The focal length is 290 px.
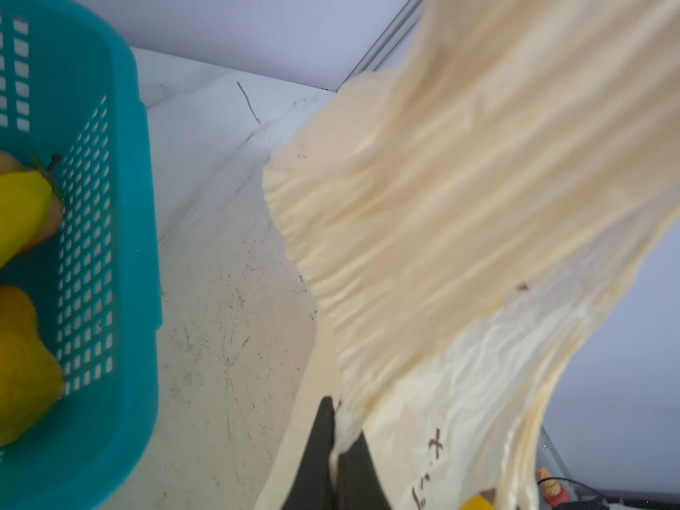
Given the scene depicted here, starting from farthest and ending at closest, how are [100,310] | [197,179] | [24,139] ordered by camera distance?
1. [197,179]
2. [24,139]
3. [100,310]

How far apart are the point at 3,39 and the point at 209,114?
19.5 cm

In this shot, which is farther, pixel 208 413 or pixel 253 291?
pixel 253 291

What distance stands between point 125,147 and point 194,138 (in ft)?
0.60

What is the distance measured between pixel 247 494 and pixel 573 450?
0.75 metres

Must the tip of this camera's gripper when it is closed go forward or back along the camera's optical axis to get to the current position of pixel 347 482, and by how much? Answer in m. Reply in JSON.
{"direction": "back", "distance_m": 0.032}

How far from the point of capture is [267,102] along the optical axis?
0.45 metres

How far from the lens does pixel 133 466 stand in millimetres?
118

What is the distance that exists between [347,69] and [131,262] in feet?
2.02

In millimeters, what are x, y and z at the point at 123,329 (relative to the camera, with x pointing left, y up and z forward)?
(100, -32, 132)

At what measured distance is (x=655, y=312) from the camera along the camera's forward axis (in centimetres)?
48.9

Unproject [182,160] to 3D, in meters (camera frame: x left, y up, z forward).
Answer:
(0.171, 0.096, 0.309)

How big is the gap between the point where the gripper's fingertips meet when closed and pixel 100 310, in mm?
139

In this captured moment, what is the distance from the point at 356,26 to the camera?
52.1 centimetres

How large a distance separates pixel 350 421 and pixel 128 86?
226 millimetres

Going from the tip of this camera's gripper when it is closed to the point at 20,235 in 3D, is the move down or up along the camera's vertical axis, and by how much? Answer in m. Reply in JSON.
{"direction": "up", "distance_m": 0.059}

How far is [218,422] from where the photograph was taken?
9.35 inches

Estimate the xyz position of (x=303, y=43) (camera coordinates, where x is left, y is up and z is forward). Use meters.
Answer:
(0.063, 0.340, 0.489)

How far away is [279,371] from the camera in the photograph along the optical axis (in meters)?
0.29

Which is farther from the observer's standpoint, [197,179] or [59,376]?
[197,179]

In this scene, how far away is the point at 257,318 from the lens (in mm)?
296

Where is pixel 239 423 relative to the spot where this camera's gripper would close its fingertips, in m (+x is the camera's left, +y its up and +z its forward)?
(0.086, -0.085, 0.153)

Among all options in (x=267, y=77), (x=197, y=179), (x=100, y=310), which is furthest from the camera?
(x=267, y=77)

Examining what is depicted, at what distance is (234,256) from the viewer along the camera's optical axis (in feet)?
1.00

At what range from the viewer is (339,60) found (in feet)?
1.89

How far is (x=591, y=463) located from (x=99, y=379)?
0.90m
